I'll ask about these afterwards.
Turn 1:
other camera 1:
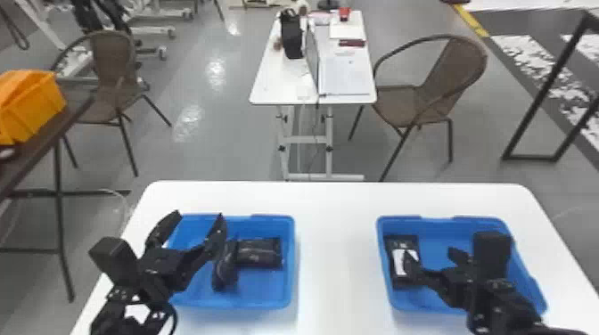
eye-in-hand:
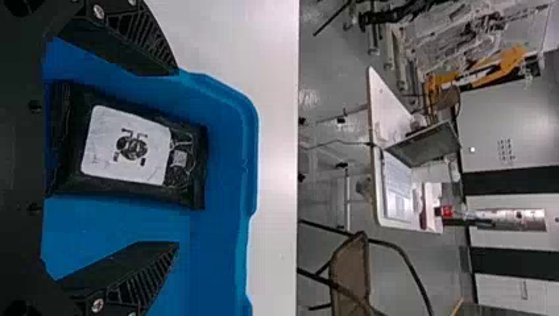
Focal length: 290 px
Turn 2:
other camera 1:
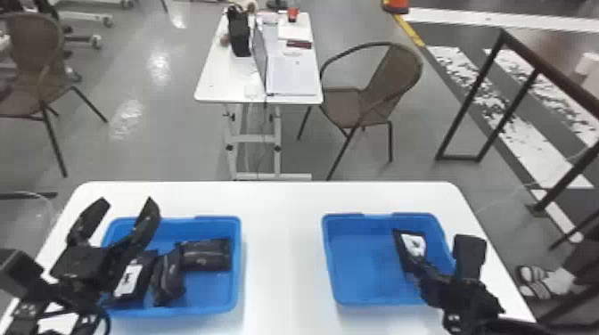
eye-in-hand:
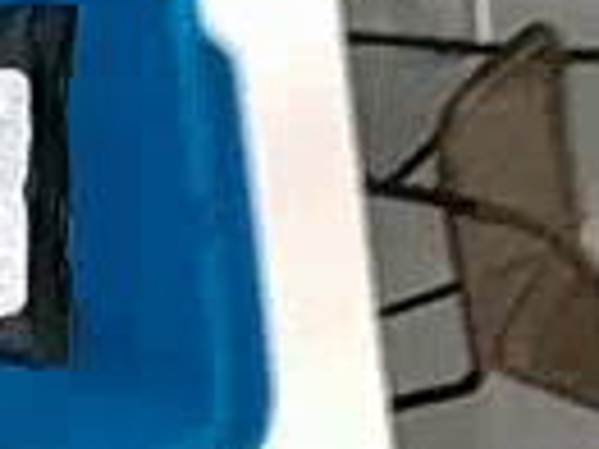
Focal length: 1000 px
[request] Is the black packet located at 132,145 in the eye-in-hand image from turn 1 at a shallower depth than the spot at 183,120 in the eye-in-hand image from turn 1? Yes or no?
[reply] yes
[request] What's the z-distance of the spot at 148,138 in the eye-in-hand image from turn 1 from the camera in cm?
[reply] 24.9 centimeters
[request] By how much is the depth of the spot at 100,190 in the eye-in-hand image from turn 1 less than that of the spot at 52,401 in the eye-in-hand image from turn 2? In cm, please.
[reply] 5.2 centimeters
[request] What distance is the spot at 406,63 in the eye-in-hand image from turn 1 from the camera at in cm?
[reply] 447.9 centimeters
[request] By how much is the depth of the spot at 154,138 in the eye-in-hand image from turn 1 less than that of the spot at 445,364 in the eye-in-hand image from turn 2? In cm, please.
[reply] 197.6 centimeters
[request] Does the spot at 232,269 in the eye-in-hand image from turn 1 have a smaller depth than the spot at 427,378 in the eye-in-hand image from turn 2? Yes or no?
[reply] yes
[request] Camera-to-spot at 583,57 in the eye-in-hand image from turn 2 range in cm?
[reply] 155.7 centimeters
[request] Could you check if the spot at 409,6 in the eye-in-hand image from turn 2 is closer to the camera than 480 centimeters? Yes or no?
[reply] yes
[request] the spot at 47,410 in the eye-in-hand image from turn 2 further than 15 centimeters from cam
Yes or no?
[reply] yes
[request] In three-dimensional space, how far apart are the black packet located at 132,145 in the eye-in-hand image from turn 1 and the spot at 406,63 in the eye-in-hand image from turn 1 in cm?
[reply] 493.6 centimeters
